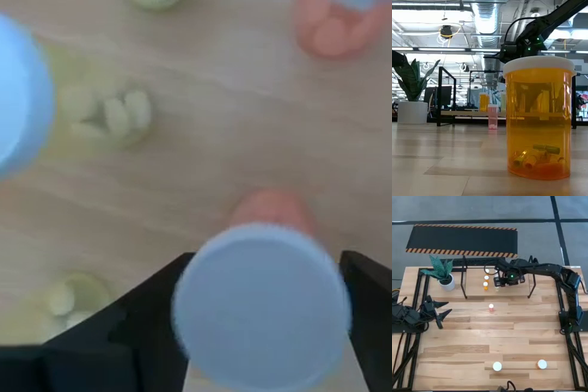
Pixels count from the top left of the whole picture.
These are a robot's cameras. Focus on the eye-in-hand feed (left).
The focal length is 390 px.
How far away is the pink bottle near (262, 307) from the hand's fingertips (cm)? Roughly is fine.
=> The distance from the fingertips to the pink bottle near (262, 307) is 4 centimetres.
